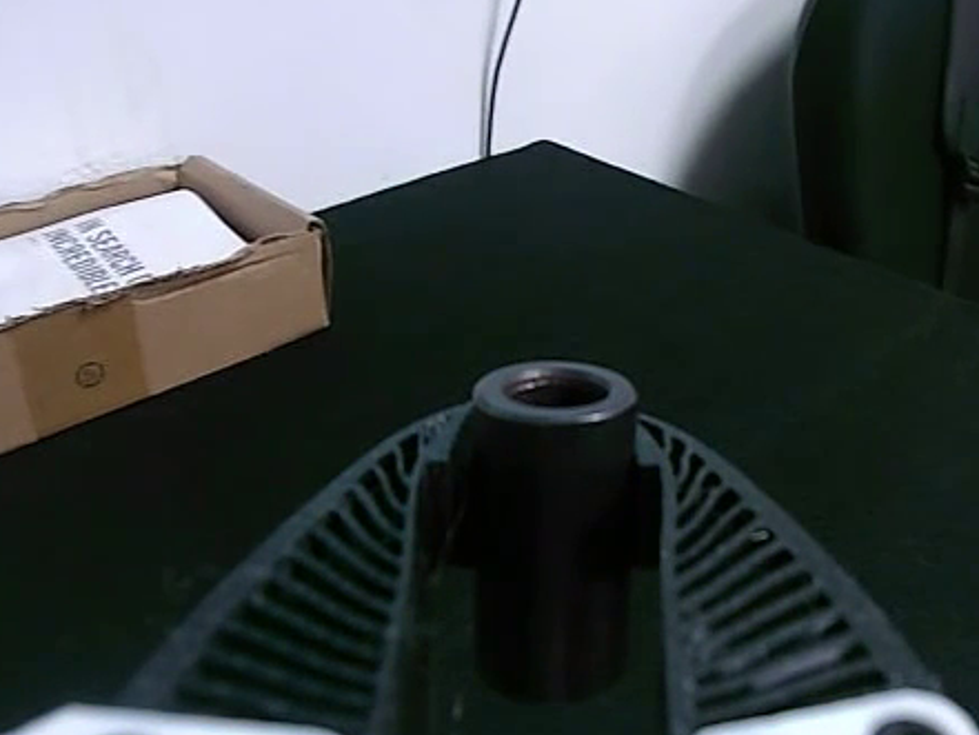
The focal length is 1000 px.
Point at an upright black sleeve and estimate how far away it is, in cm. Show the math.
Location: (549, 525)
Edges: (544, 360), (544, 700)
Apparent size = 700 - 360 = 340 px
True size: about 4.2 cm
Depth = focal length * true size / apparent size = 1000 * 4.2 / 340 = 12.4 cm
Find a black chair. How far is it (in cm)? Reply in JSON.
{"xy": [977, 101], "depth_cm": 70.8}
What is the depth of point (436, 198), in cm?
58.7
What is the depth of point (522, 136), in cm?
65.8
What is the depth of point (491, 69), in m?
0.621
